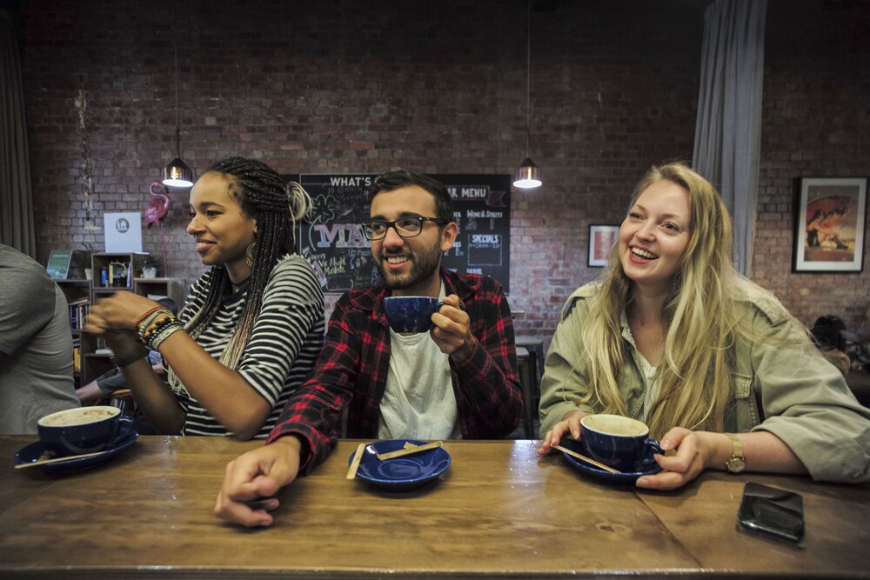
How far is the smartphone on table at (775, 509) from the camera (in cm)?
71.7
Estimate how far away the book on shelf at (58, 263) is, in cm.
446.5
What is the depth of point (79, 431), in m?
0.902
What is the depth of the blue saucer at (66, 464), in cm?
92.0
